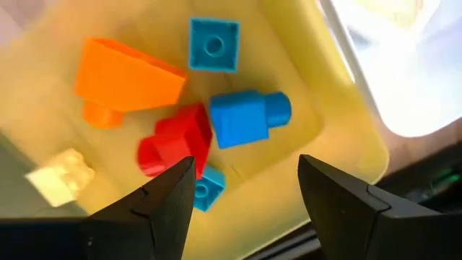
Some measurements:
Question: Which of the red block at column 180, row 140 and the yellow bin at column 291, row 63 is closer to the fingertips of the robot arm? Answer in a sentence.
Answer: Out of the red block at column 180, row 140 and the yellow bin, the TCP is closer to the red block.

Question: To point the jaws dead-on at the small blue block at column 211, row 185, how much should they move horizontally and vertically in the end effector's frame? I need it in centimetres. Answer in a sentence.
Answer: To aim the arm at the small blue block at column 211, row 185, jog it 2.7 cm left and 5.8 cm down.

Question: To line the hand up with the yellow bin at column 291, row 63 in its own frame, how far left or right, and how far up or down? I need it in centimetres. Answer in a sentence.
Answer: The in-plane displacement from the gripper axis to the yellow bin at column 291, row 63 amounts to 3.7 cm right and 3.9 cm up.

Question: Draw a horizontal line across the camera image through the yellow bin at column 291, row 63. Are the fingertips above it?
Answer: No.

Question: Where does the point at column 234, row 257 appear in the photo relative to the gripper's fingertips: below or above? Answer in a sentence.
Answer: The point at column 234, row 257 appears below the gripper's fingertips in the photo.

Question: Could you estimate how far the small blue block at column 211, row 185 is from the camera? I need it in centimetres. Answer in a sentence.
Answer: The z-distance from the camera to the small blue block at column 211, row 185 is 19.8 cm.

